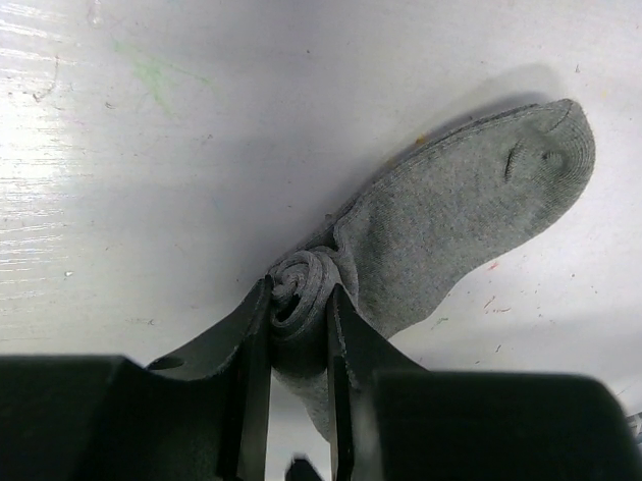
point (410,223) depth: 16.2 centimetres
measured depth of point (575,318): 27.0 centimetres
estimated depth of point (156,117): 11.0 centimetres
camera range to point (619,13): 14.6 centimetres
